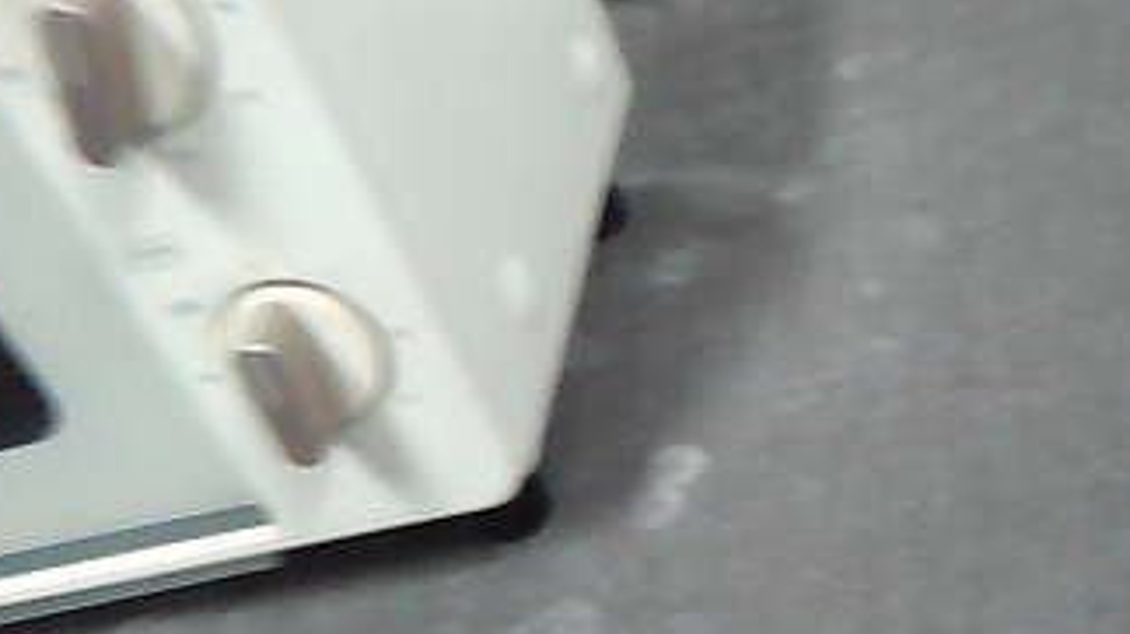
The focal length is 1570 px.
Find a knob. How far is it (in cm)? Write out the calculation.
Position in the image: (306, 348)
Endpoints: (263, 286), (352, 420)
Apparent span = √((352 - 263)² + (420 - 286)²) = 161 px
Actual span ≈ 3.5 cm
Distance from the camera = focal length · actual span / apparent span = 1570 · 3.5 / 161 = 34.1 cm
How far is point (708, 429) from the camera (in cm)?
40.4
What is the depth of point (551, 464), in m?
0.416
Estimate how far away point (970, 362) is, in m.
0.389
